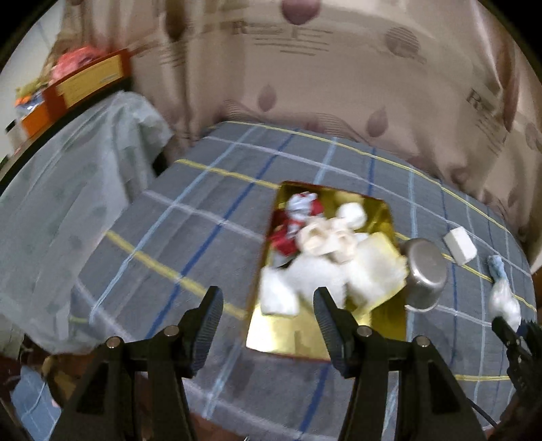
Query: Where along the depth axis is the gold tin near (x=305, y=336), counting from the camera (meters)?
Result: 0.220
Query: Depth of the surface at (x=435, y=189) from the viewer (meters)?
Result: 0.383
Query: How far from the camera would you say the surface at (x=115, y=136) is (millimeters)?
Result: 532
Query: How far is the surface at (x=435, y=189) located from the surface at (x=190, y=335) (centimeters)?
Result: 56.5
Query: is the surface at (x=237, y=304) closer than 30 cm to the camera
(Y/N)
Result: Y
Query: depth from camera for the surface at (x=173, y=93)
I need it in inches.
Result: 17.3
